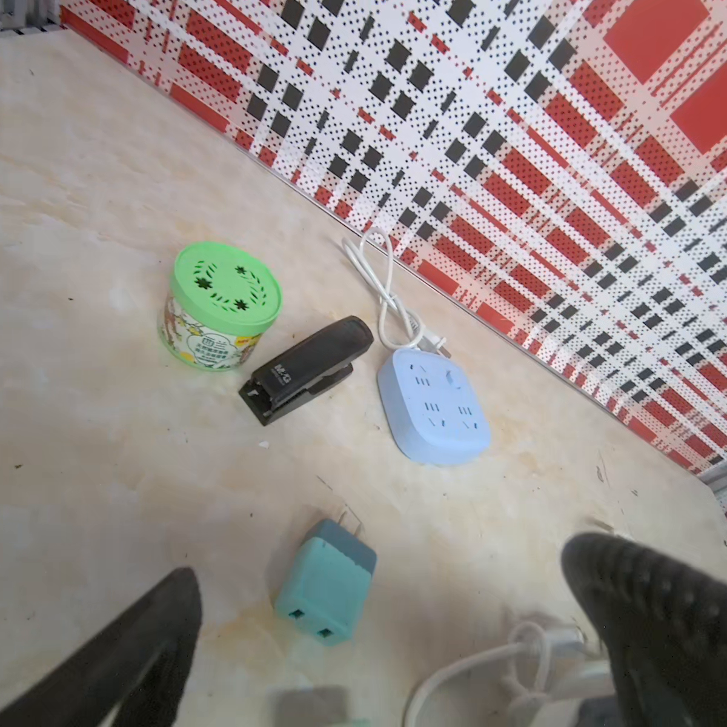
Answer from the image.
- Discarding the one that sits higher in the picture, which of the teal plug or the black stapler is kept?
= the teal plug
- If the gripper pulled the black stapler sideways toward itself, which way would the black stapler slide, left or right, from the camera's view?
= right
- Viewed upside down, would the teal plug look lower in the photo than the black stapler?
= no
